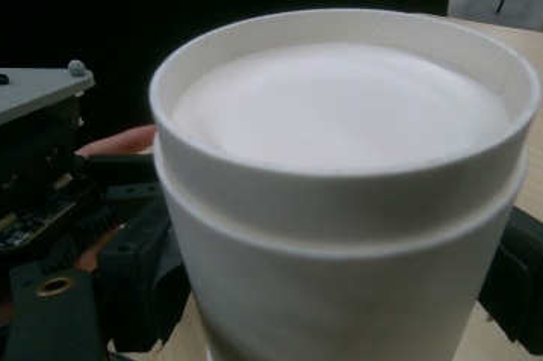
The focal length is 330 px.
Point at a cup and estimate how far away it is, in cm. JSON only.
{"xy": [344, 117], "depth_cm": 7.0}
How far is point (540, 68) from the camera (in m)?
0.368
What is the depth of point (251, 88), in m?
0.077
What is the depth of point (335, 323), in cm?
5.5
